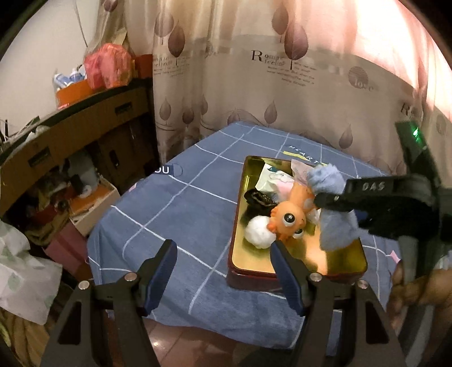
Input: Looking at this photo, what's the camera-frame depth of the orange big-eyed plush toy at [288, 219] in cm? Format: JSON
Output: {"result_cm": 20.3}
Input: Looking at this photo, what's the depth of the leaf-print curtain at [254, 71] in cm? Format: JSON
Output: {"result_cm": 48.2}
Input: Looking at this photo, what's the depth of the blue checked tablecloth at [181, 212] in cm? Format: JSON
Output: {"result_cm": 27.5}
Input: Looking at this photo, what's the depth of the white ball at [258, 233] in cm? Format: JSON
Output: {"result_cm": 21.4}
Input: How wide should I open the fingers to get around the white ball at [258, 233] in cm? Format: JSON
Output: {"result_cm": 3.2}
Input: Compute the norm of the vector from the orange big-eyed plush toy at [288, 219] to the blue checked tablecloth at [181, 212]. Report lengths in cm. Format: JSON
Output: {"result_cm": 16.5}
